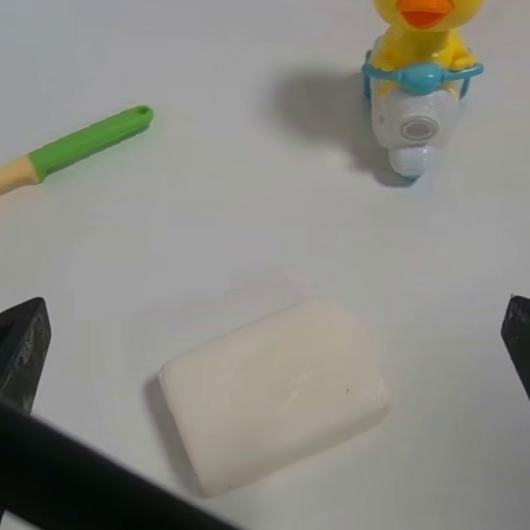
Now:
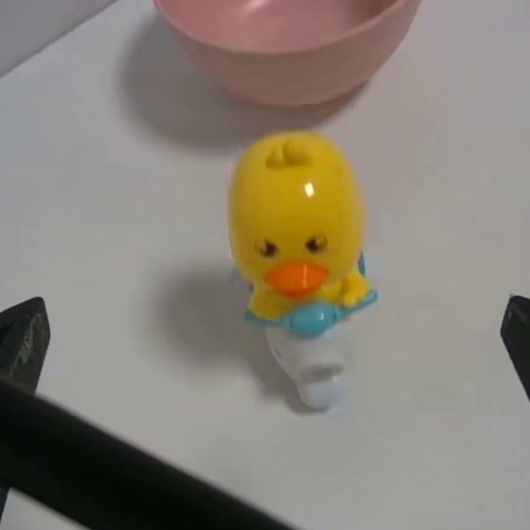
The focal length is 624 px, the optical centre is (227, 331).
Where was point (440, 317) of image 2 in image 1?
[528, 137]
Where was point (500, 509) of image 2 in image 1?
out of view
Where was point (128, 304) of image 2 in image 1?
[246, 89]
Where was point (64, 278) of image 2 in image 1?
[193, 62]
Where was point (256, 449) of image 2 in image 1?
[338, 208]
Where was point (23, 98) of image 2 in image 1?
out of view
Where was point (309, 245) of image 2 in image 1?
out of view
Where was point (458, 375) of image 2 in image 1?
out of view
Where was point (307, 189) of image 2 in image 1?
out of view
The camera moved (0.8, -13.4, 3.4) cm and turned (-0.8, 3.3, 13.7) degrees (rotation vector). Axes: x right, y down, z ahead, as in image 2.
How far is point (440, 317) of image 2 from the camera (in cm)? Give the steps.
Match in image 1: (528, 137)
Lens distortion: small
With the camera's turn undone = (528, 137) rotated by (0.8, -3.3, -13.7) degrees = (433, 72)
Parallax in y = 72 - 317 = -245 px
Pixels from centre = 72 - 331 = -259 px
Depth = (focal length * move down - pixels from centre * move ahead) / parallax = (624 * (-13.4) - (-259) * 3.4) / (-245) = (-8361.6 - (-880.6)) / (-245) = -7481 / (-245) = 30.5 cm
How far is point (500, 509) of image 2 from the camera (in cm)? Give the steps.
Match in image 1: out of view, so can't triangulate
Depth by eye ~ 26.0 cm
